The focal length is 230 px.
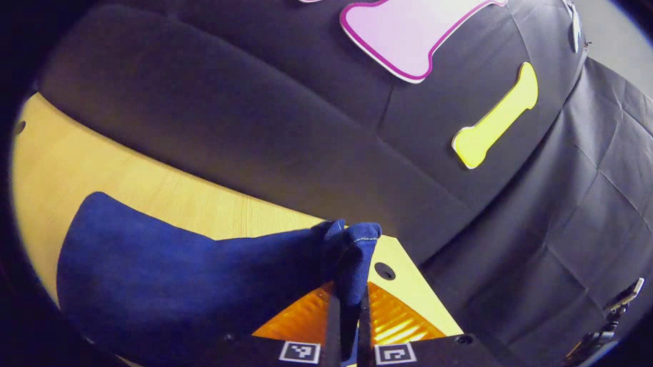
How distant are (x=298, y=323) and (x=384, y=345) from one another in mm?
41

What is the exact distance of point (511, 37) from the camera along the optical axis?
0.22 m

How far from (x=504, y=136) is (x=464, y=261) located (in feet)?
1.59

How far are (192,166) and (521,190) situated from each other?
86.4cm

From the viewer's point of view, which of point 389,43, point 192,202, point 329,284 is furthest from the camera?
point 192,202

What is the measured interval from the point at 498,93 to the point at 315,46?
34.5cm

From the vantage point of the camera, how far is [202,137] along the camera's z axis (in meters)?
0.28

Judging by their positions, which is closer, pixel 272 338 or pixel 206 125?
pixel 272 338

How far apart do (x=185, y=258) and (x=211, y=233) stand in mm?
92

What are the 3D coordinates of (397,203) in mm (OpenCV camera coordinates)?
(149, 48, 464)

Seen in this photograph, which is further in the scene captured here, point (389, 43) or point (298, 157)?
point (298, 157)

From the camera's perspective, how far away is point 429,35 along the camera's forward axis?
0.21 meters

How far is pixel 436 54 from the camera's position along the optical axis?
0.24 meters

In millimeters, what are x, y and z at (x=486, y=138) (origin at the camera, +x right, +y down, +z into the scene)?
(328, -107, 383)

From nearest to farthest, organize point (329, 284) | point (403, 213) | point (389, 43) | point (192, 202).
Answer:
1. point (329, 284)
2. point (389, 43)
3. point (192, 202)
4. point (403, 213)

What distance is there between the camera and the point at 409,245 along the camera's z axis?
0.62 metres

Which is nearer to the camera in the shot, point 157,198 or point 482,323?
point 157,198

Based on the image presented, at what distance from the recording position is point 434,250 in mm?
674

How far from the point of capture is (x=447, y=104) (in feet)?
1.00

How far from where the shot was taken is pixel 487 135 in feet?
1.24

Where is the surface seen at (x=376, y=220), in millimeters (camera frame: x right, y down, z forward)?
(113, 97, 501)

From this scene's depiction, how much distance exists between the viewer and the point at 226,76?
220 millimetres

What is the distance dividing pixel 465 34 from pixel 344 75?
0.659ft
